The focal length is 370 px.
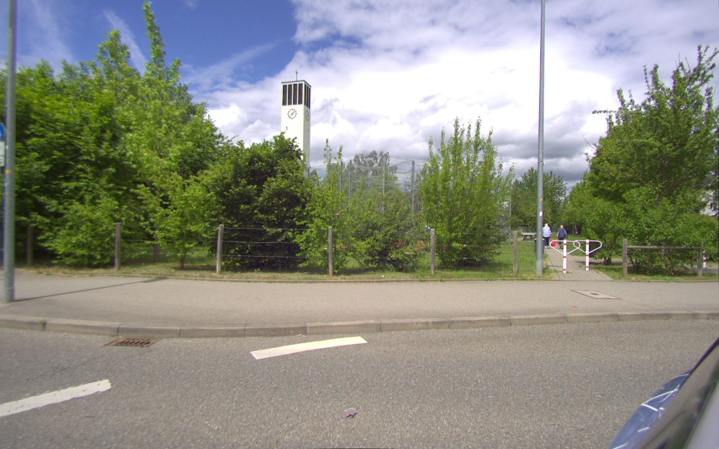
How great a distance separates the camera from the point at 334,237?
8.51 meters

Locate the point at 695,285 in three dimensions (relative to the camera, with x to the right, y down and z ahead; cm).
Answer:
(782, 144, 854)

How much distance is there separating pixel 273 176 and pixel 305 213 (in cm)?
116

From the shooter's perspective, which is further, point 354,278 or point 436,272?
point 436,272

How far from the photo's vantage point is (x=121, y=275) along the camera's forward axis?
7.91m

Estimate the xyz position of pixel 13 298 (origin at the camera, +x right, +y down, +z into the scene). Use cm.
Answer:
(-519, 114, 566)

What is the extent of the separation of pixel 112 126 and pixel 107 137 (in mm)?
1335

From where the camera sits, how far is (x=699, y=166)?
1091cm

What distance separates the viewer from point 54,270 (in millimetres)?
8447

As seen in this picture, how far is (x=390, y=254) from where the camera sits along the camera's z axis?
9.59 metres

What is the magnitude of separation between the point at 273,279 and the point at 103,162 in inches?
212

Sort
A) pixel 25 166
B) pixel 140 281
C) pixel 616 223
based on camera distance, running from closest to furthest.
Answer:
1. pixel 140 281
2. pixel 25 166
3. pixel 616 223

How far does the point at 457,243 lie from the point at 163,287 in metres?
6.54

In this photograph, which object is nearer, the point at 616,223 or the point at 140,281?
the point at 140,281

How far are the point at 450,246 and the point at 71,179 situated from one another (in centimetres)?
960

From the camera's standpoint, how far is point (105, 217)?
888 cm

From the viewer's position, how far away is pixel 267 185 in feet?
29.5

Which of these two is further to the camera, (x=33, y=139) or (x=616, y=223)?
(x=616, y=223)

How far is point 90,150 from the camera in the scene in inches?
354

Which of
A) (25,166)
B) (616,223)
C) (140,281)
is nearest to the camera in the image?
(140,281)

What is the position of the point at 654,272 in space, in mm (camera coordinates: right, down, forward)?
(8631, 1435, 10694)

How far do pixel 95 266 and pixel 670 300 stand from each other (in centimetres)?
1250

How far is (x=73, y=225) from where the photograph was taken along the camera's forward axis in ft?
29.9
